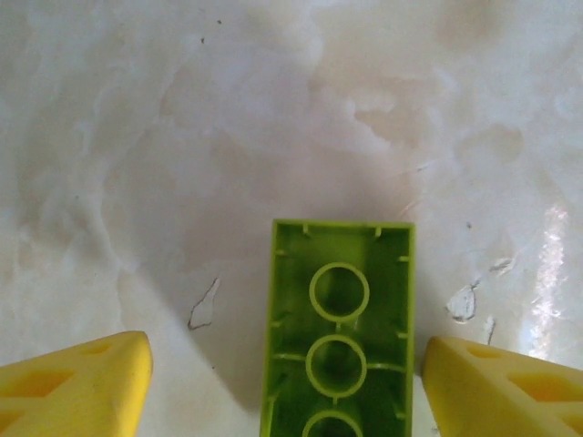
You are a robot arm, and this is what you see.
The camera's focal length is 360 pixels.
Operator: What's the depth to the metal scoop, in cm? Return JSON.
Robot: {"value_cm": null}
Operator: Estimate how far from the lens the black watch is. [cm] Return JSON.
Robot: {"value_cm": null}
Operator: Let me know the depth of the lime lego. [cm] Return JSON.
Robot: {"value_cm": 8.4}
